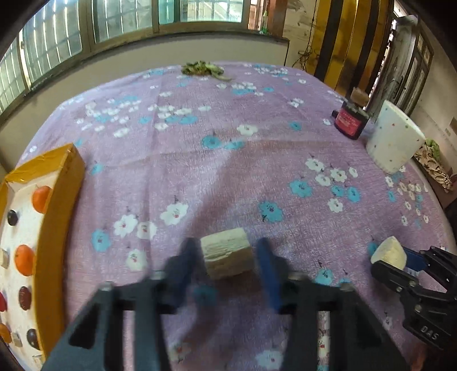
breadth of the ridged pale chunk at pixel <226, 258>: 3.1 cm.
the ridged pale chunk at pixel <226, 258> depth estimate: 10.4 cm.
